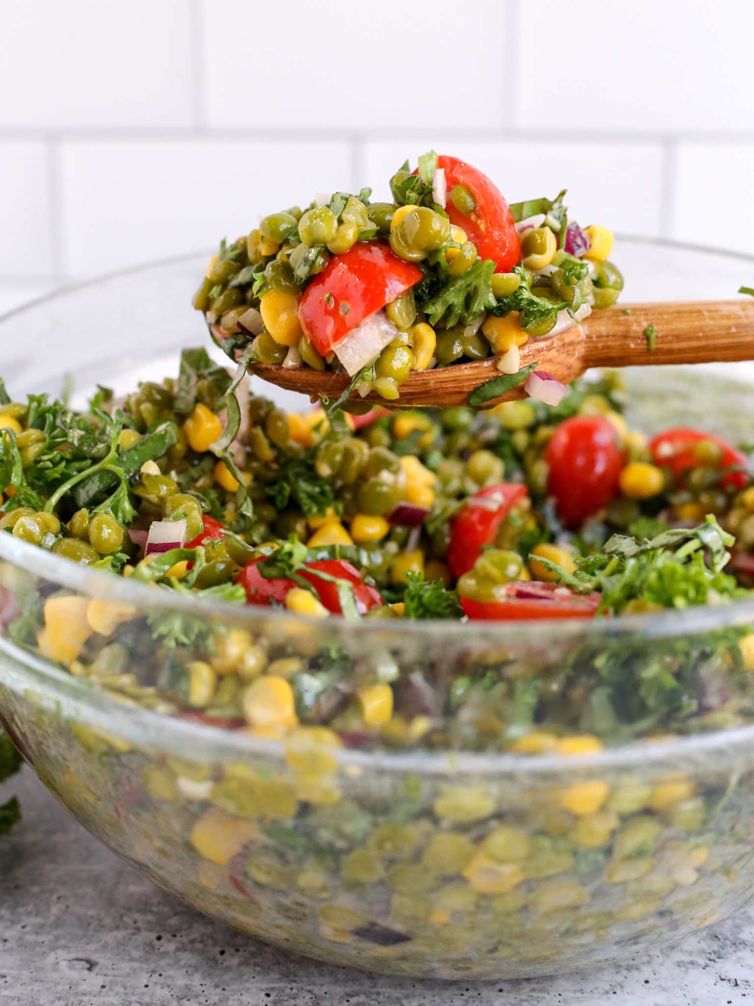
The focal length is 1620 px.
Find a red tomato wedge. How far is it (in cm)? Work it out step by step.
Pixel: (321, 585)
Edge pixels: (235, 580), (379, 592)
Apparent size = sqrt((379 - 235)^2 + (592 - 580)^2) = 144 px
Physical size: about 2.9 cm
Distance = focal length * physical size / apparent size = 1620 * 2.9 / 144 = 32.6 cm
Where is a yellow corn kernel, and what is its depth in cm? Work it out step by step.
Pixel: (65, 628)
Edge pixels: (55, 659), (72, 596)
Apparent size = sqrt((72 - 55)^2 + (659 - 596)^2) = 65 px
Physical size: about 1.2 cm
Distance = focal length * physical size / apparent size = 1620 * 1.2 / 65 = 29.9 cm
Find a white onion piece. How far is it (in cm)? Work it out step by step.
Pixel: (365, 342)
Edge pixels: (343, 364), (389, 319)
Apparent size = sqrt((389 - 343)^2 + (364 - 319)^2) = 64 px
Physical size: about 1.4 cm
Distance = focal length * physical size / apparent size = 1620 * 1.4 / 64 = 35.4 cm
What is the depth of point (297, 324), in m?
0.349
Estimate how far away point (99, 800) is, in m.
0.306
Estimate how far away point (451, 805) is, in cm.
27.4
